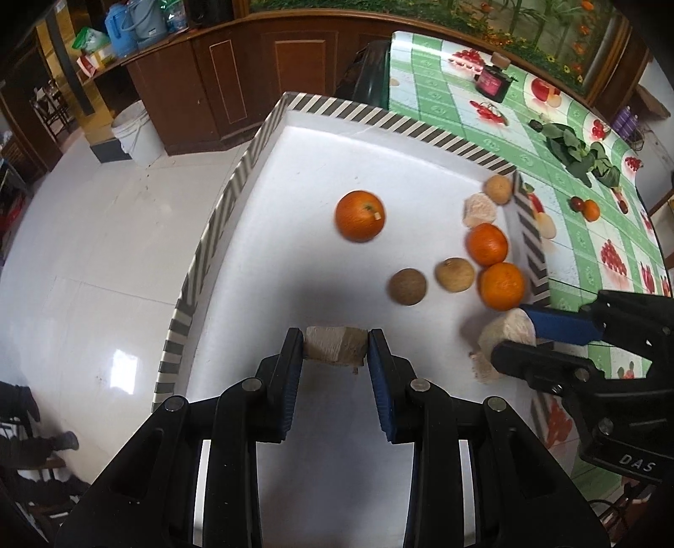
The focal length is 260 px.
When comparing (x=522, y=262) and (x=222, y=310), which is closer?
(x=222, y=310)

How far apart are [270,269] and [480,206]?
0.168 metres

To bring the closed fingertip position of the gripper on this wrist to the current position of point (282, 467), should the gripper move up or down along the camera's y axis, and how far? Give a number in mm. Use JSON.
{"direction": "down", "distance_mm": 71}

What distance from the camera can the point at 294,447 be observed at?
0.118 meters

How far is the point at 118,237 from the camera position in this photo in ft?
3.334

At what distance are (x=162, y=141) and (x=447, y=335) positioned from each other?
1.686 m

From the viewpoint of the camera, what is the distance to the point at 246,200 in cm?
16.6

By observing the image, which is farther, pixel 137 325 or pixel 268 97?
pixel 268 97

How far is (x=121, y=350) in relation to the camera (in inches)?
31.67

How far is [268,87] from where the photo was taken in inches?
40.59

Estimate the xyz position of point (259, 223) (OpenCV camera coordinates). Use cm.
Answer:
(-4.9, -3.5, 16.4)

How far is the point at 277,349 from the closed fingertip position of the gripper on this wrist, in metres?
0.032

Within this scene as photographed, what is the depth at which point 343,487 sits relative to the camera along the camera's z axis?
112mm

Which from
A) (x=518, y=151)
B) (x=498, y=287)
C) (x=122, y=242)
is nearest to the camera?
(x=498, y=287)

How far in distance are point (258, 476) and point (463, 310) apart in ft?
0.543

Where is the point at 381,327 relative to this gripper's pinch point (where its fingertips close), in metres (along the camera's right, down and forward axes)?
(0.028, -0.004, 0.020)

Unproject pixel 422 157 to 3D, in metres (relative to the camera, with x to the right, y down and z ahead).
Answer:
(0.080, -0.106, 0.207)

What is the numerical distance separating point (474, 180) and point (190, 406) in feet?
0.879

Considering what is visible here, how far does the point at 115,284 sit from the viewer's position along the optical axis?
91.7 cm

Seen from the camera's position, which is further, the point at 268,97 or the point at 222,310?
the point at 268,97

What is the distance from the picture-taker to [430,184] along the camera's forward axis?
0.659 ft

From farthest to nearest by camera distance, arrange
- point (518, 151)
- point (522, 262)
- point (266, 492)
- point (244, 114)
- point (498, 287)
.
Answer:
point (244, 114)
point (518, 151)
point (522, 262)
point (498, 287)
point (266, 492)

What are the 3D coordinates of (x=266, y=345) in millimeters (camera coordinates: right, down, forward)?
(-38, 39, 138)

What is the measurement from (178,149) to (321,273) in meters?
1.574

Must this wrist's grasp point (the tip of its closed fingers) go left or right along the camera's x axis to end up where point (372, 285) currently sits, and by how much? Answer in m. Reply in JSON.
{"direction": "right", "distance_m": 0.024}

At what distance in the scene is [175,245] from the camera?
3.322 ft

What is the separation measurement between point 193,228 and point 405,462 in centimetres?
120.1
